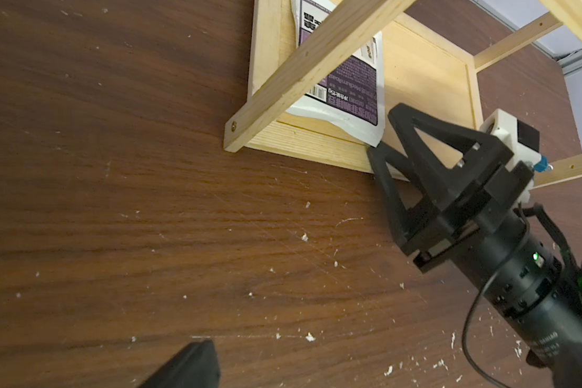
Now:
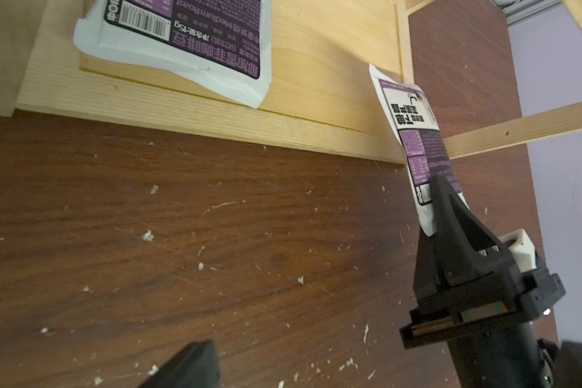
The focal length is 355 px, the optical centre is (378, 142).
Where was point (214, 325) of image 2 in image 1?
[345, 310]
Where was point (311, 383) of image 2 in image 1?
[412, 373]
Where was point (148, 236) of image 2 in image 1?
[304, 237]
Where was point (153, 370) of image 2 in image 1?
[308, 336]
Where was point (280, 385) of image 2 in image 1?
[390, 369]
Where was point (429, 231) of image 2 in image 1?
moved
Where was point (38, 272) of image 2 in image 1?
[248, 254]
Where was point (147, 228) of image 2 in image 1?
[304, 232]
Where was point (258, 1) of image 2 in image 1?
[375, 70]
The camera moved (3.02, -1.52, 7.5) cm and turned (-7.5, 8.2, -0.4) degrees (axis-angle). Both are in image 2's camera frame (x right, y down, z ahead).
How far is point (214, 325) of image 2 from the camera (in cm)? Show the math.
Same point in image 1: (345, 310)
Lens distortion: small, but non-square pixels can throw off triangulation
Depth by eye ≈ 21.1 cm
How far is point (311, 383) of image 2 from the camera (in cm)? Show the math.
Same point in image 1: (412, 373)
Lens distortion: small, but non-square pixels can throw off triangulation
Depth by eye ≈ 25.1 cm
